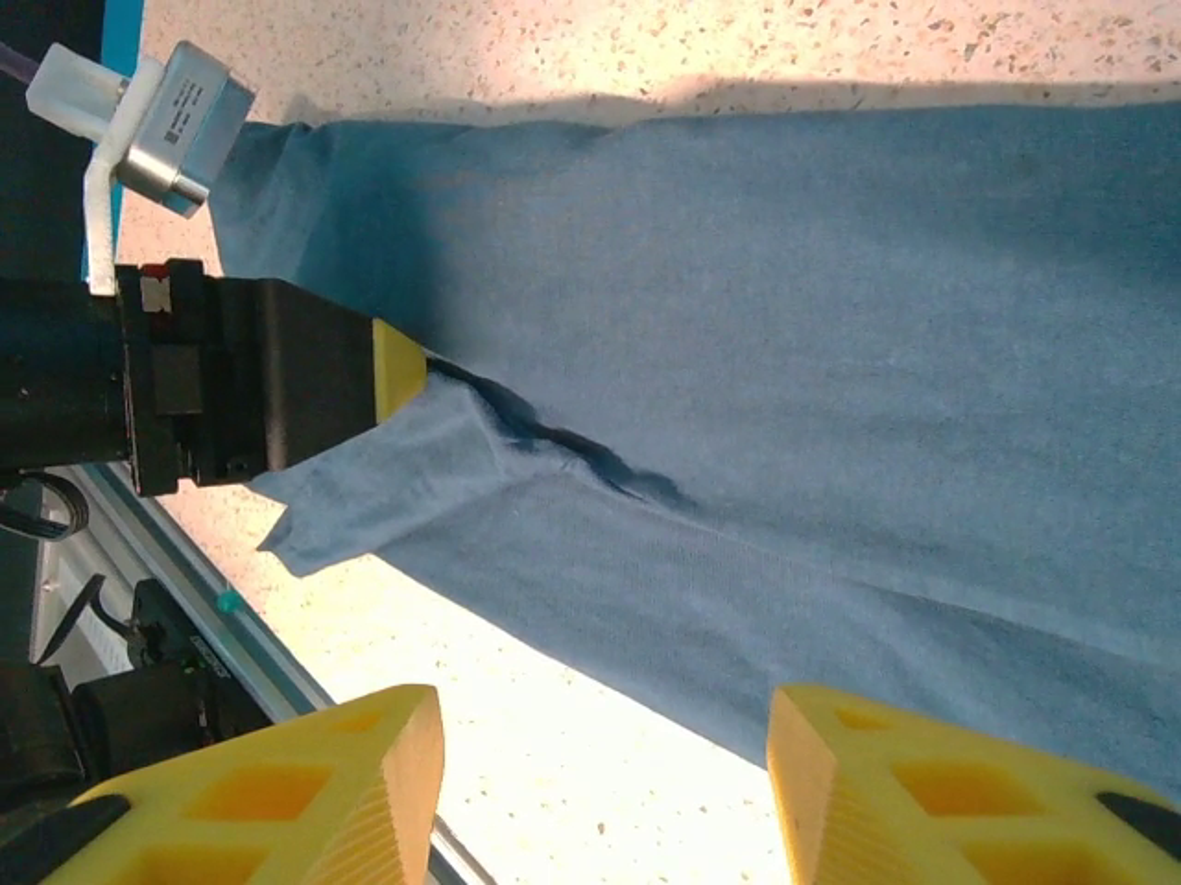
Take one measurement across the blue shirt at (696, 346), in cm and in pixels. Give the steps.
Actual size ~ 20.1 cm
Endpoints: (696, 120), (696, 732)
Size in the image = 732 - 120 = 612 px
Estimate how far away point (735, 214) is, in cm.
22.3
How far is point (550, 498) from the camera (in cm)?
27.6
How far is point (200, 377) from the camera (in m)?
0.207
